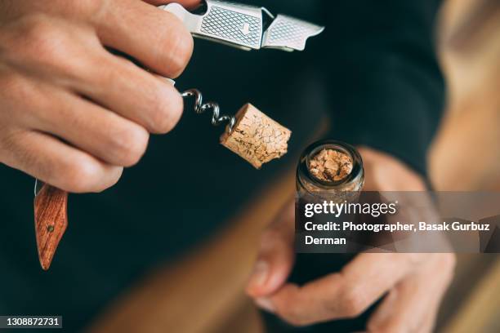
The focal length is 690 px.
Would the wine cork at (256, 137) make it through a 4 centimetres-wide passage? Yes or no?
yes
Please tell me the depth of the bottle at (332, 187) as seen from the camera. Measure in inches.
~12 inches
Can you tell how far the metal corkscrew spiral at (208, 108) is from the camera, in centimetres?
~32 centimetres
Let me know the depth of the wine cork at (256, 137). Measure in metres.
~0.29 metres
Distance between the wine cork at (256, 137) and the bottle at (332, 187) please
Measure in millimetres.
~39 millimetres
